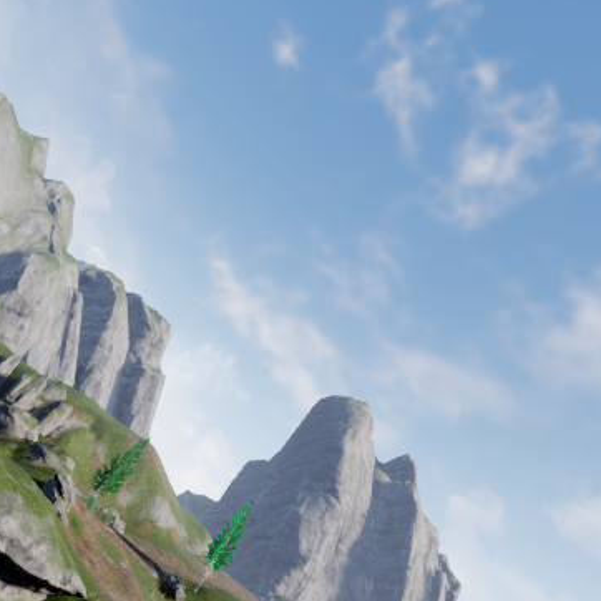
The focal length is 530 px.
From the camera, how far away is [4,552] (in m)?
30.3

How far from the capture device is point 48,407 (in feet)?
217

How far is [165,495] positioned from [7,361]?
29.5m

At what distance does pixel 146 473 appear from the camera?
7420 centimetres

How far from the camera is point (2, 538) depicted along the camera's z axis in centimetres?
3042

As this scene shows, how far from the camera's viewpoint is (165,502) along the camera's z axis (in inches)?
2936

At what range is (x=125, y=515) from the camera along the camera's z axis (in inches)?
2655

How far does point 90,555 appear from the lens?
43.5 metres

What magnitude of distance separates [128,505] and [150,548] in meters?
8.85

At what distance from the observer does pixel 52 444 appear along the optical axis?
56.0m

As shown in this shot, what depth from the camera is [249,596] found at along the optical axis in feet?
262

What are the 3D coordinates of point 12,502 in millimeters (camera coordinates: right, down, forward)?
(-18719, 12900, 32267)

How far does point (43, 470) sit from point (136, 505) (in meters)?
24.8

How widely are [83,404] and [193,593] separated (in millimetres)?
33225

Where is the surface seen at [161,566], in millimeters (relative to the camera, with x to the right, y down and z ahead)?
(-15780, 29113, 57657)

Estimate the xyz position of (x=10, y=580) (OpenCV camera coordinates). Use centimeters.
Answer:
(-1828, 1738, 3147)

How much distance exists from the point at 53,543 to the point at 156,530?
39.5 m
